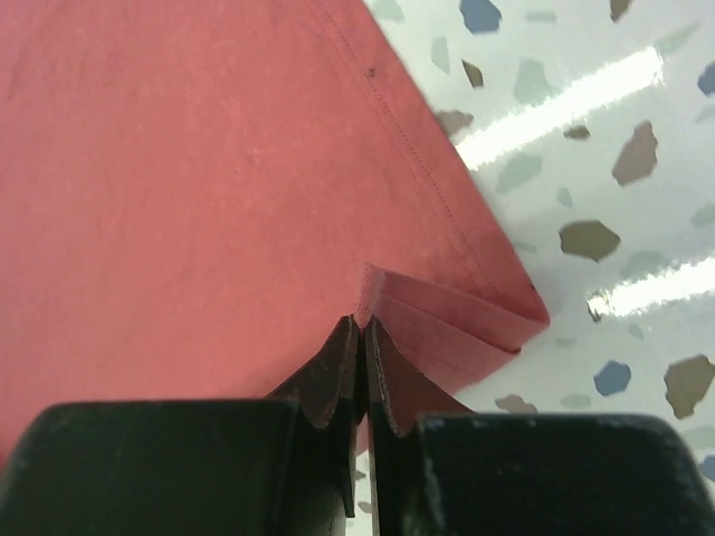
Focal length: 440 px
[request] Pixel (x=49, y=247) closer than 8 inches to the lens? True or false?
[reply] False.
[request] Please report the distance between the lens and pixel (x=120, y=20). Spell it out.
[reply] Ten inches.
[request] Depth reading at pixel (x=651, y=31)? Spell it out.
[reply] Six inches.
[request] How far into the scene is pixel (x=349, y=42), counting from the camera? Spell it out.
[reply] Eight inches.
